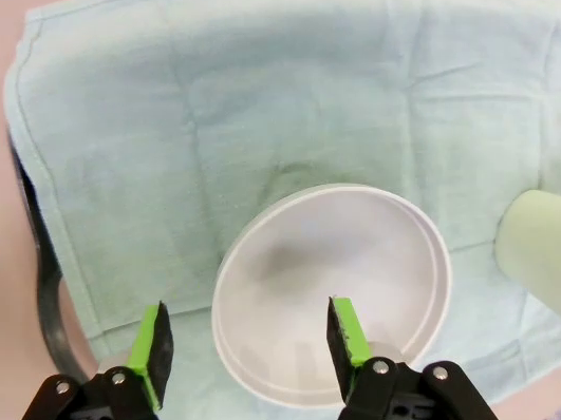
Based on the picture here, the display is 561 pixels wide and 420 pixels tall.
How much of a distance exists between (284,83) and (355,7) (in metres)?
0.052

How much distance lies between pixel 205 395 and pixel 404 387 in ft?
0.517

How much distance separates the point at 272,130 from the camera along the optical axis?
0.189 metres

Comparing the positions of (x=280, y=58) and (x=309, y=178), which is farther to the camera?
(x=309, y=178)

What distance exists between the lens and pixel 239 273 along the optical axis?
0.181m

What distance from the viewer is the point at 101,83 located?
0.155m

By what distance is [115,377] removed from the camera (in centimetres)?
9.8

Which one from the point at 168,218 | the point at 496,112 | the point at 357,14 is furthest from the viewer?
the point at 496,112

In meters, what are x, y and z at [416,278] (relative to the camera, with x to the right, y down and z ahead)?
(0.067, 0.034, 0.179)

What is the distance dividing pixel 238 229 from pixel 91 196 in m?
0.077

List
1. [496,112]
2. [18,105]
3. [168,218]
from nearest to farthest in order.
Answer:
[18,105]
[168,218]
[496,112]

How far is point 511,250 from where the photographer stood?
0.218 metres

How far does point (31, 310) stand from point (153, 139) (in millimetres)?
134

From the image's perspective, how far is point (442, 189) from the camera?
0.217 m

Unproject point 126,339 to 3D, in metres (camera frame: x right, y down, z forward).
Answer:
(-0.086, 0.073, 0.195)

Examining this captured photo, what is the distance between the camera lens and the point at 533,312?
264mm

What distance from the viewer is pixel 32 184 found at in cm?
15.8

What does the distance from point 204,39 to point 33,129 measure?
9.0 centimetres

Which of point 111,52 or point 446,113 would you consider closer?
point 111,52

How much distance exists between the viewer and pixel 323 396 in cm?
17.7

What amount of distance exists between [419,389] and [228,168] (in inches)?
5.32

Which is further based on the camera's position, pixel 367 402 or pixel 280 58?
pixel 280 58

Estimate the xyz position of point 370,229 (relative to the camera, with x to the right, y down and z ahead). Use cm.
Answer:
(4.3, 0.9, 17.8)
